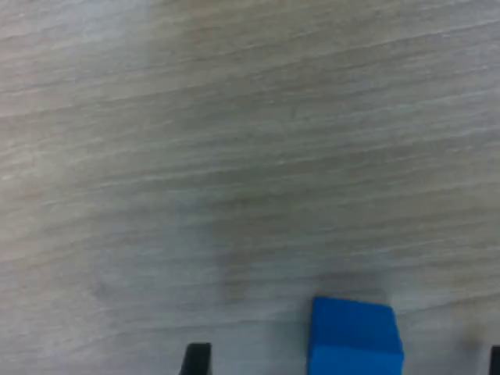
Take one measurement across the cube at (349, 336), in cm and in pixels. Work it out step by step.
Real span ≈ 2.6 cm
Endpoints: (309, 336), (398, 336)
Span in pixels = 398 - 309 = 89 px
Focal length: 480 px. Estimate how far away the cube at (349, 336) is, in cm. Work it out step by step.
Depth = focal length · real span / span in pixels = 480 · 2.6 / 89 = 14.0 cm
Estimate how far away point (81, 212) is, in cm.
16.3
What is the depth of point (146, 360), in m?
0.177
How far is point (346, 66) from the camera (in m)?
0.138
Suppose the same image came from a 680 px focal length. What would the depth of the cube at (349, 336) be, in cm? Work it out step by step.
Depth = focal length · real span / span in pixels = 680 · 2.6 / 89 = 19.9 cm
